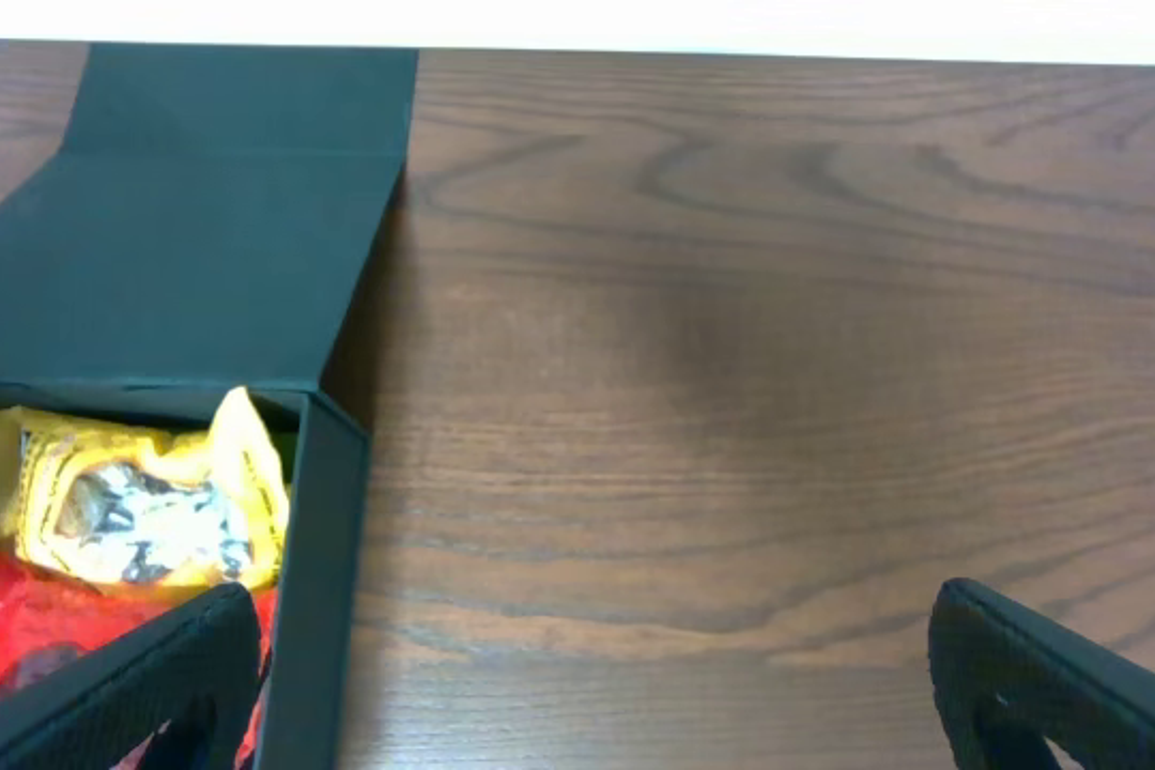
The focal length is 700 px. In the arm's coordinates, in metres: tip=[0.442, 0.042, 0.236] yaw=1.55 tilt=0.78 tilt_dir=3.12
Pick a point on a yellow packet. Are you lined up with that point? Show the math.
Yellow packet: pixel (142, 510)
Spot straight below the gripper: (581, 634)
Error right in the image ≈ -0.181 m
Error up in the image ≈ 0.045 m
Image right, in the arm's axes = (cos(yaw), sin(yaw)) = (cos(1.55), sin(1.55)) = (0.021, 1.000)
Image up, in the arm's axes = (-sin(yaw), cos(yaw)) = (-1.000, 0.021)
Move = error right · image right + error up · image up = -0.181 · (0.021, 1.000) + 0.045 · (-1.000, 0.021) = (-0.049, -0.180) m
Target = tip + move = (0.442, 0.042) + (-0.049, -0.180) = (0.393, -0.138) m
Distance to move = √((-0.049)² + (-0.180)²) = 0.187 m
Lined up (within 0.02 m)? 0.187 ≥ 0.02, so no
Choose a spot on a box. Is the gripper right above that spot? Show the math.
Box: pixel (146, 287)
Spot straight below the gripper: (581, 634)
Error right in the image ≈ -0.198 m
Error up in the image ≈ 0.145 m
Image right, in the arm's axes = (cos(yaw), sin(yaw)) = (cos(1.55), sin(1.55)) = (0.021, 1.000)
Image up, in the arm's axes = (-sin(yaw), cos(yaw)) = (-1.000, 0.021)
Move = error right · image right + error up · image up = -0.198 · (0.021, 1.000) + 0.145 · (-1.000, 0.021) = (-0.149, -0.195) m
Target = tip + move = (0.442, 0.042) + (-0.149, -0.195) = (0.293, -0.153) m
Distance to move = √((-0.149)² + (-0.195)²) = 0.245 m
Lined up (within 0.02 m)? 0.245 ≥ 0.02, so no
